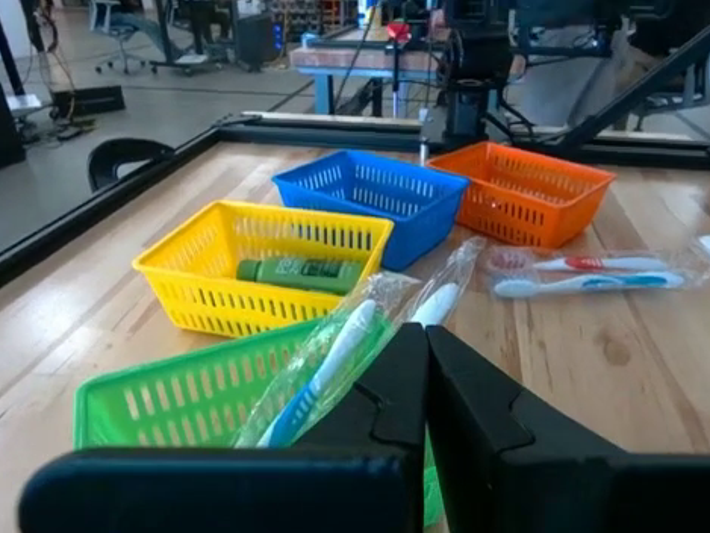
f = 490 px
The spot at 99,244 or the spot at 600,349: which one is nearer the camera?
[A] the spot at 600,349 [B] the spot at 99,244

A

Tell me how far into the scene the spot at 223,312 sits, measured from the camera.
[A] 31.9 cm [B] 52.1 cm

A

depth of the spot at 264,118
[A] 40.2 cm [B] 77.9 cm

B

Find the depth of the spot at 445,323.
[A] 19.7 cm [B] 34.4 cm

B

What depth would a depth sensor at the camera report for the spot at 388,230?
[A] 19.8 cm [B] 35.5 cm [C] 63.4 cm [D] 113.4 cm

B

Camera distance of the spot at 212,420?
[A] 25.0 cm [B] 13.0 cm

A

Please estimate how far the spot at 445,323 lies from the spot at 264,118.
[A] 55.2 cm [B] 31.3 cm

A

